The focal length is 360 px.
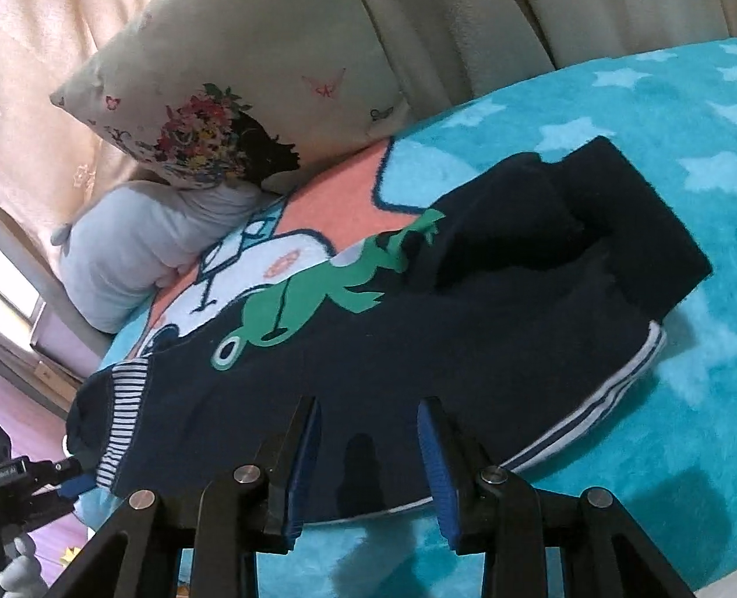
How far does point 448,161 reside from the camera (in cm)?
26.3

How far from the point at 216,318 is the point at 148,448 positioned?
118 mm

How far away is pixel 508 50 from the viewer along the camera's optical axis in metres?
0.286

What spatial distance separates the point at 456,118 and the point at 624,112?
16.1 centimetres

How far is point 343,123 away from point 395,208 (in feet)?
0.461

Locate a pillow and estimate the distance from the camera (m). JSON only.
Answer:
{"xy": [235, 67], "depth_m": 0.254}

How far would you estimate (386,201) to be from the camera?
274mm

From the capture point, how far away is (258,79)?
268mm

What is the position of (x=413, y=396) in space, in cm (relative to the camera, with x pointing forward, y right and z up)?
(13.4, 1.7, -3.7)

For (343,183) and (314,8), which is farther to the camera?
(343,183)

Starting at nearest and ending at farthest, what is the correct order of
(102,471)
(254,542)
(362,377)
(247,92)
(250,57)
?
1. (254,542)
2. (362,377)
3. (102,471)
4. (250,57)
5. (247,92)

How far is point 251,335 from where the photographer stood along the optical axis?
22.7 cm

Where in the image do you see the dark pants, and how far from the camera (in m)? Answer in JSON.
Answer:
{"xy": [432, 331], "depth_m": 0.147}

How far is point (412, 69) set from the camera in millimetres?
317

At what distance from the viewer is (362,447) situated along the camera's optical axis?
0.130 metres

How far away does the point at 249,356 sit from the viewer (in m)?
0.215

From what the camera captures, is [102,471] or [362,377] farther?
[102,471]

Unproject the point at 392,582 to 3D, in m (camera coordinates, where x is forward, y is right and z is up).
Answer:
(0.101, 0.009, -0.104)

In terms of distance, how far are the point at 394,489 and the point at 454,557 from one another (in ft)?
0.112
